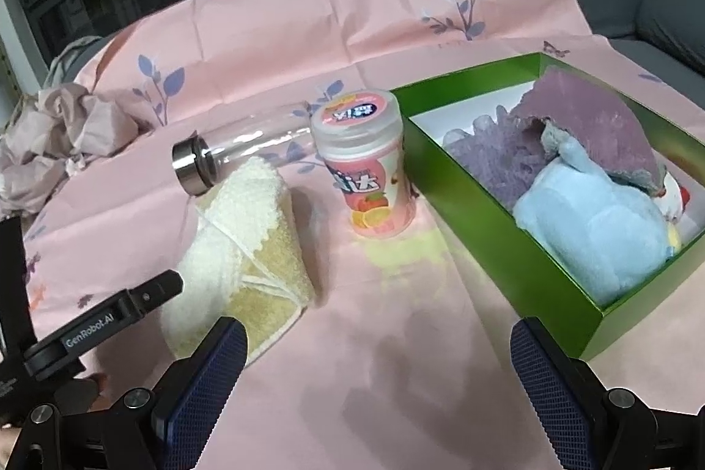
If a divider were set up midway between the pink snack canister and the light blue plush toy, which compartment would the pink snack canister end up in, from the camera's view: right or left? left
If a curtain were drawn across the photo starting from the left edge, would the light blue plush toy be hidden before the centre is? no
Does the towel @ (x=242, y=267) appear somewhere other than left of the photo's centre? no
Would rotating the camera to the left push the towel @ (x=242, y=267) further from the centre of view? no
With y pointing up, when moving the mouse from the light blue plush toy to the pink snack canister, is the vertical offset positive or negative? positive
